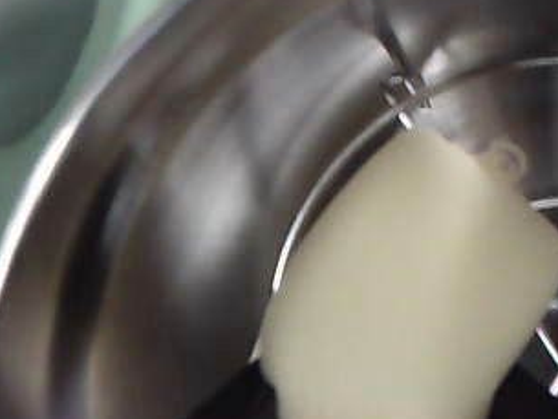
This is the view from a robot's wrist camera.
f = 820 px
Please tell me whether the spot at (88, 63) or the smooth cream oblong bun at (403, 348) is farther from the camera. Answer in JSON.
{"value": "spot at (88, 63)"}

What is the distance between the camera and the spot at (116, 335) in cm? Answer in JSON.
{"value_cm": 13.4}

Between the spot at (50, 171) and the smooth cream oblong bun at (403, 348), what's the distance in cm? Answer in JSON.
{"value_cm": 4.7}

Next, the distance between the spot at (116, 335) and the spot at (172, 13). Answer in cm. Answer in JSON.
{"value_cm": 6.0}

